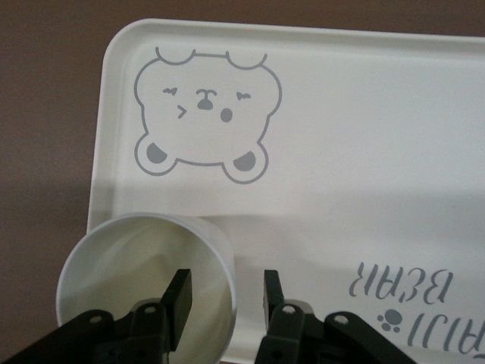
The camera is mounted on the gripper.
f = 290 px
can u tell if the white cup at (143, 280) is left or right of gripper
left

vertical offset, wrist-cam image, gripper line to the white cup at (143, 280)
0.4 centimetres up

How far ahead along the tool axis is the white cup at (143, 280) from the TCP?
1.3 centimetres

